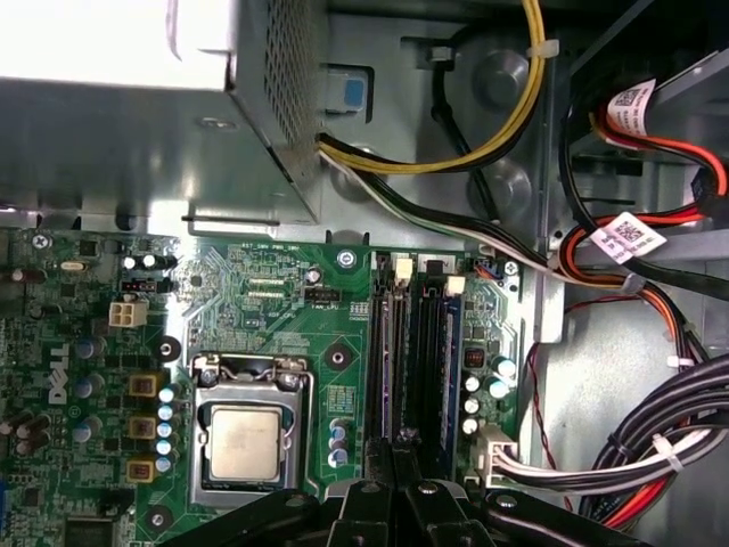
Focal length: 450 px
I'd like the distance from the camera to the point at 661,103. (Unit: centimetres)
14.1 centimetres.
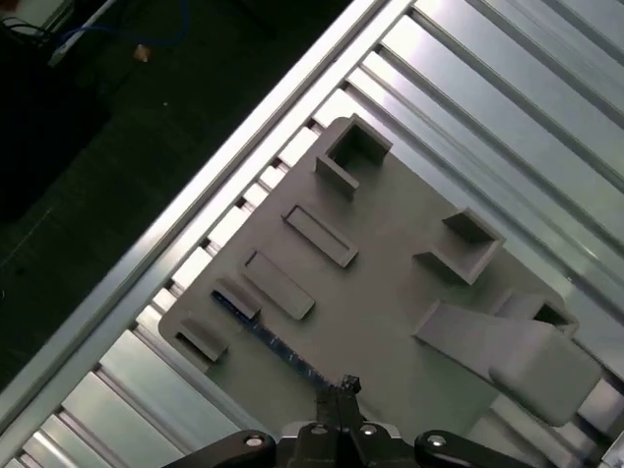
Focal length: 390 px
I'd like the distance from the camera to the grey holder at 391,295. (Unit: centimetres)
27.7 centimetres.
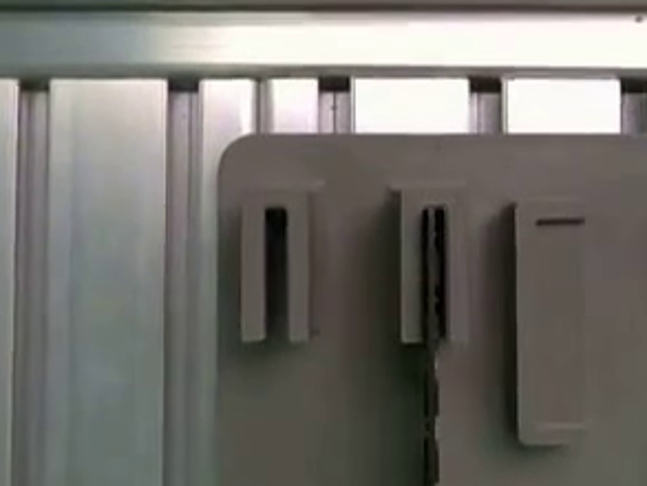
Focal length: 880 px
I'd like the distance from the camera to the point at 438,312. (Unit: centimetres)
20.1 centimetres.
